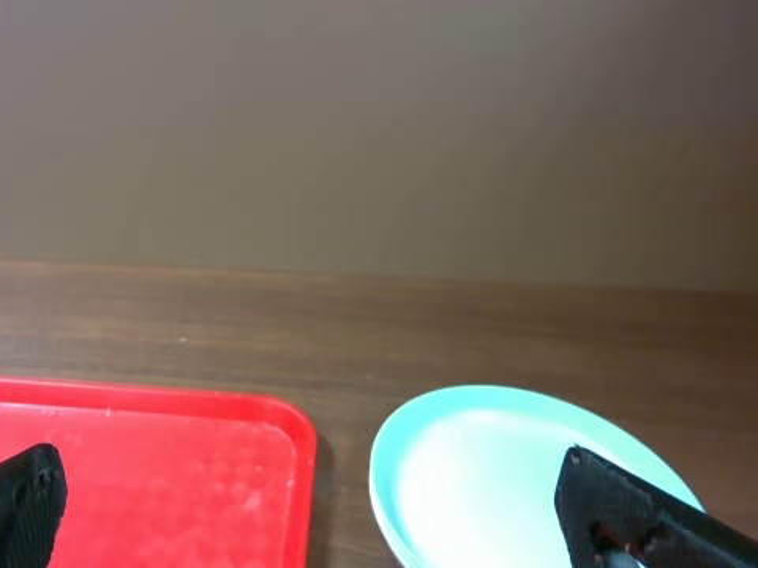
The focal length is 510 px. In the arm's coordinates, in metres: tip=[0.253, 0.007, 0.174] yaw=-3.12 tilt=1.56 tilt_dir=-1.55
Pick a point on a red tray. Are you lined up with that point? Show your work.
Red tray: at (191, 459)
Spot straight below the gripper: below the picture
Offset right in the picture ≈ -0.079 m
Offset up in the picture ≈ 0.192 m
Picture right, in the arm's axes = (cos(yaw), sin(yaw)) = (cos(-3.12), sin(-3.12)) = (-1.000, -0.022)
Picture up, in the arm's axes = (-sin(yaw), cos(yaw)) = (0.022, -1.000)
Move = offset right * picture right + offset up * picture up = -0.079 * (-1.000, -0.022) + 0.192 * (0.022, -1.000) = (0.083, -0.190) m
Goal = tip + move = (0.253, 0.007) + (0.083, -0.190) = (0.336, -0.183) m
Length of the move = sqrt(0.083^2 + (-0.190)^2) = 0.207 m
Lined up (within 0.02 m)? 0.207 >= 0.02, so no
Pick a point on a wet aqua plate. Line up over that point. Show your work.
Wet aqua plate: at (471, 444)
Spot straight below the gripper: below the picture
Offset right in the picture ≈ 0.114 m
Offset up in the picture ≈ 0.208 m
Picture right, in the arm's axes = (cos(yaw), sin(yaw)) = (cos(-3.12), sin(-3.12)) = (-1.000, -0.022)
Picture up, in the arm's axes = (-sin(yaw), cos(yaw)) = (0.022, -1.000)
Move = offset right * picture right + offset up * picture up = 0.114 * (-1.000, -0.022) + 0.208 * (0.022, -1.000) = (-0.109, -0.211) m
Goal = tip + move = (0.253, 0.007) + (-0.109, -0.211) = (0.144, -0.204) m
Length of the move = sqrt((-0.109)^2 + (-0.211)^2) = 0.237 m
Lined up already (within 0.02 m)? 0.237 >= 0.02, so no
